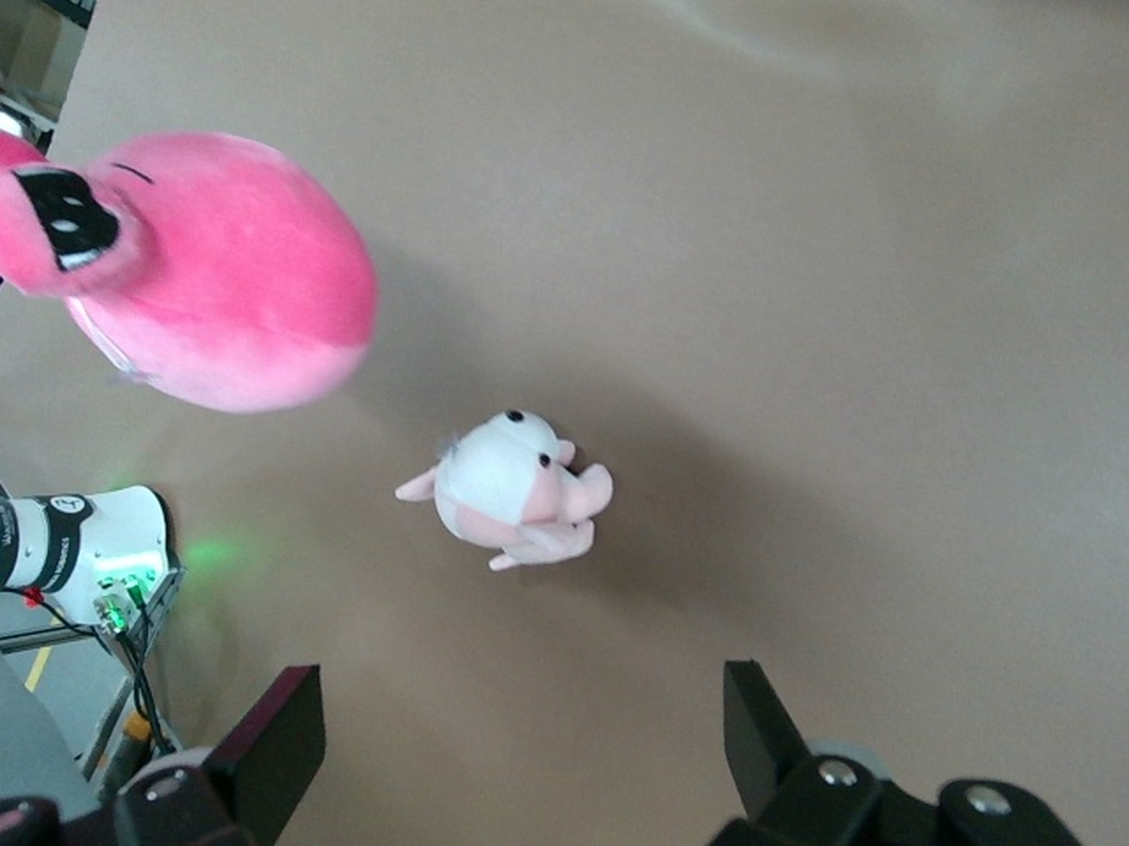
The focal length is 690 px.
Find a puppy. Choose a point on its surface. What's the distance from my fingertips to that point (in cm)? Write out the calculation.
Where the fingertips would meet: pixel (523, 674), depth ≈ 16.4 cm
Puppy: pixel (510, 489), depth ≈ 52.6 cm
Ahead = object depth − fingertip depth = 52.6 − 16.4 = 36.2 cm
Right of the fingertips ≈ -3.4 cm
Down from the fingertips ≈ -1.1 cm
Distance = √(ahead² + right² + down²) = √(36.2² + (-3.4)² + (-1.1)²) = 36.4 cm
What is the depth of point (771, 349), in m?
0.586
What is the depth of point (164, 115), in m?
1.035
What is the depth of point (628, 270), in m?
0.652
